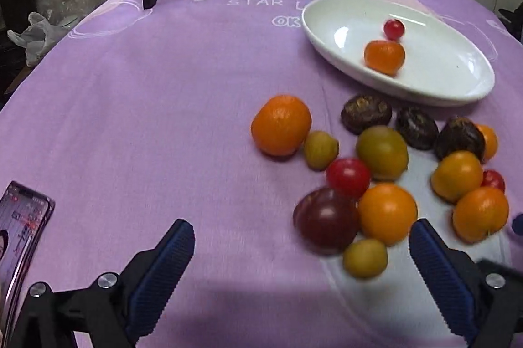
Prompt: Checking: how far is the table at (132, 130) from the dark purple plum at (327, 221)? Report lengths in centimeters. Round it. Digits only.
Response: 18

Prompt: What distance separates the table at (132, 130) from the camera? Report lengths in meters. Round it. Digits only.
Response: 0.21

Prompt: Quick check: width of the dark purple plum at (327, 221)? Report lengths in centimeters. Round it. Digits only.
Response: 4

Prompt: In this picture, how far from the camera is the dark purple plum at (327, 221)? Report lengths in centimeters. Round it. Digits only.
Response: 15

